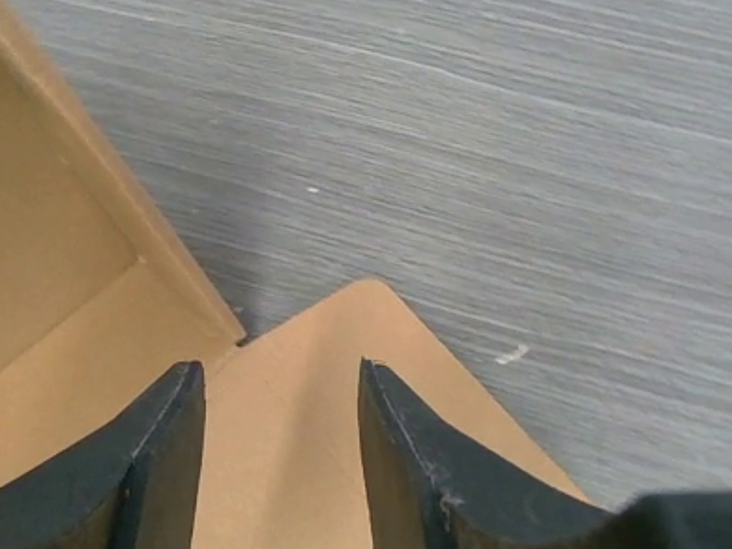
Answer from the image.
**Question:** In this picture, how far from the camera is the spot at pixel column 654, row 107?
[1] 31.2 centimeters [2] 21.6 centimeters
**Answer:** 1

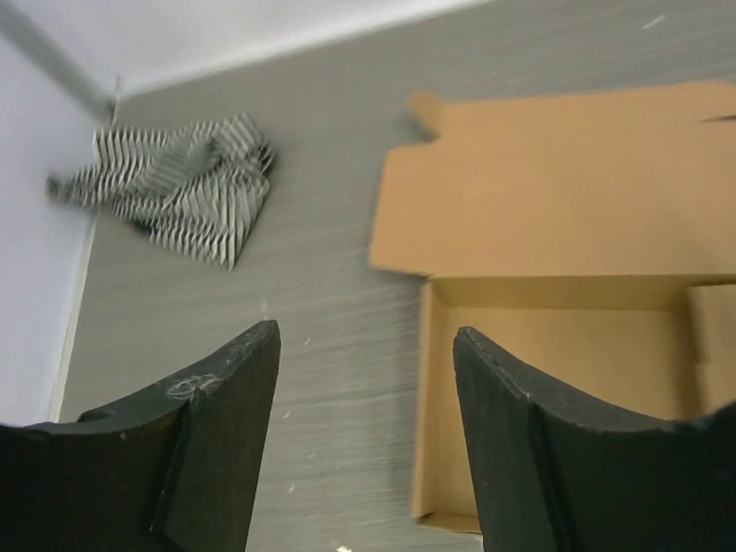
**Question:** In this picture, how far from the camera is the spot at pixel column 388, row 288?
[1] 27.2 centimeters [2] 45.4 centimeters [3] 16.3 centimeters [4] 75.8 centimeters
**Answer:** 2

